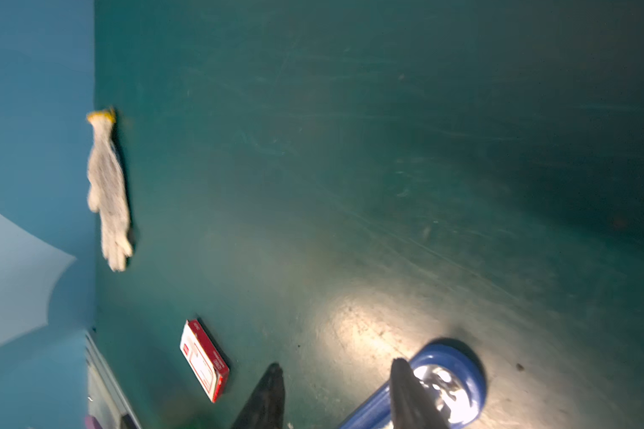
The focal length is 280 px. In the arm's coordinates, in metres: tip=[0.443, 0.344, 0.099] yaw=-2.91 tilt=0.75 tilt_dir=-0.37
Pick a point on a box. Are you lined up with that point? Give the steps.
Box: at (209, 367)
Where the gripper would land if lowered straight down: (417, 300)
Gap right in the picture ~ -0.205 m
Gap up in the picture ~ -0.105 m
Picture right, in the arm's axes = (cos(yaw), sin(yaw)) = (cos(-2.91), sin(-2.91)) = (-0.973, -0.230)
Picture up, in the arm's axes = (-sin(yaw), cos(yaw)) = (0.230, -0.973)
Move = gap right * picture right + gap up * picture up = -0.205 * (-0.973, -0.230) + (-0.105) * (0.230, -0.973) = (0.175, 0.149) m
Target = tip + move = (0.443, 0.344) + (0.175, 0.149) = (0.618, 0.493) m
Distance to move = sqrt(0.175**2 + 0.149**2) = 0.230 m
Lined up (within 0.02 m)? 0.230 >= 0.02, so no
